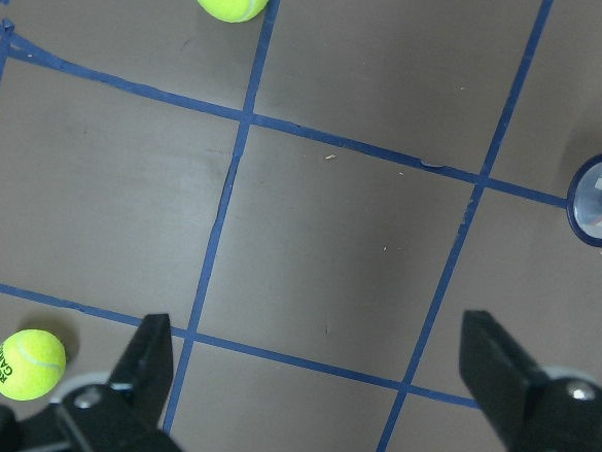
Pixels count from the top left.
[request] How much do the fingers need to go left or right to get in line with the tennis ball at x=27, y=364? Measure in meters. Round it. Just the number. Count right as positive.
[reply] -0.26
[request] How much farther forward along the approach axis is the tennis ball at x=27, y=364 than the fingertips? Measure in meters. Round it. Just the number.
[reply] 0.26
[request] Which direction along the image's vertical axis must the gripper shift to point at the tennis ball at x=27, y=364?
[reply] down
